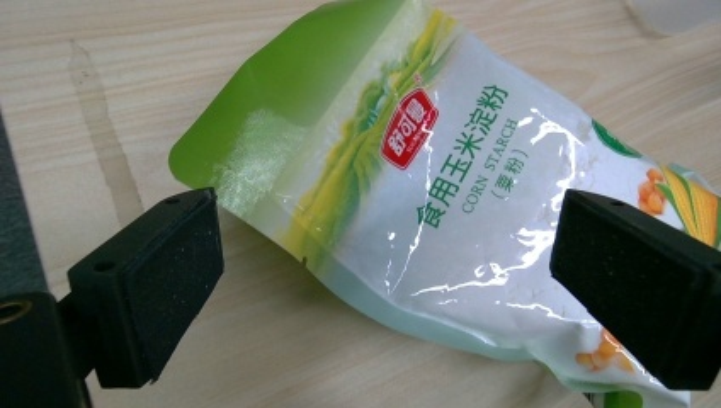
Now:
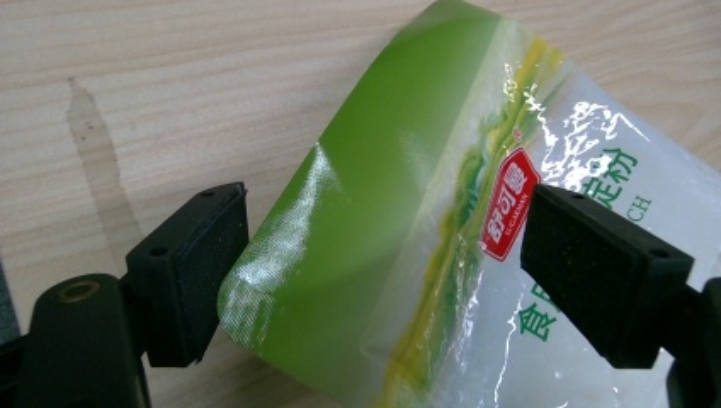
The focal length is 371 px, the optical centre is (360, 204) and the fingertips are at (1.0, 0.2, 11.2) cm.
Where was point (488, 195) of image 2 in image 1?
[388, 117]
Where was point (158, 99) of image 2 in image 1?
[140, 56]
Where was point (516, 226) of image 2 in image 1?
[416, 146]
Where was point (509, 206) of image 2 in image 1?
[410, 130]
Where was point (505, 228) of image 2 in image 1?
[407, 146]
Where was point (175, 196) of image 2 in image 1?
[152, 126]
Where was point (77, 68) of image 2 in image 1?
[77, 33]
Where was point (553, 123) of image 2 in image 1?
[447, 71]
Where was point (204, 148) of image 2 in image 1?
[174, 93]
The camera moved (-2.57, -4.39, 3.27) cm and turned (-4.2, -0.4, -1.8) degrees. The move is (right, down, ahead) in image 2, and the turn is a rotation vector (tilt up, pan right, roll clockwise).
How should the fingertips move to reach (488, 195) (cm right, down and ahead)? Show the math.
In image 1: (388, 117)
Lens distortion: small
Corrected for the turn = (388, 117) rotated by (4.2, 0.4, 1.8) degrees = (394, 89)
Disparity in y = 89 - 195 = -106 px
Pixels from centre = 89 - 204 = -115 px
Depth = (focal length * move down - pixels from centre * move ahead) / disparity = (371 * (-4.39) - (-115) * 3.27) / (-106) = (-1628.69 - (-376.05)) / (-106) = -1252.64 / (-106) = 11.8 cm
Right of the camera = (x - centre x) * depth / focal length = (488 - 360) * 11.8 / 371 = 4.1 cm
Down from the camera = (y - centre y) * depth / focal length = (195 - 204) * 11.8 / 371 = -0.3 cm
From the fingertips = (right, down, depth) - fingertips = (4.1, -0.3, 11.8) - (1.0, 0.2, 11.2) = (3.1, -0.5, 0.6) cm
Between the fingers? maybe
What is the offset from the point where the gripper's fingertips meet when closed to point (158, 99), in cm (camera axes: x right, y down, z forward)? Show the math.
In image 1: (140, 56)
Lens distortion: small
Corrected for the turn = (140, 56) rotated by (4.2, 0.4, 1.8) degrees = (142, 17)
Disparity in y = 17 - 99 = -82 px
Pixels from centre = 17 - 204 = -187 px
Depth = (focal length * move down - pixels from centre * move ahead) / disparity = (371 * (-4.39) - (-187) * 3.27) / (-82) = (-1628.69 - (-611.49)) / (-82) = -1017.2 / (-82) = 12.4 cm
Right of the camera = (x - centre x) * depth / focal length = (158 - 360) * 12.4 / 371 = -6.8 cm
Down from the camera = (y - centre y) * depth / focal length = (99 - 204) * 12.4 / 371 = -3.5 cm
From the fingertips = (right, down, depth) - fingertips = (-6.8, -3.5, 12.4) - (1.0, 0.2, 11.2) = (-7.8, -3.7, 1.2) cm
Between the fingers? no
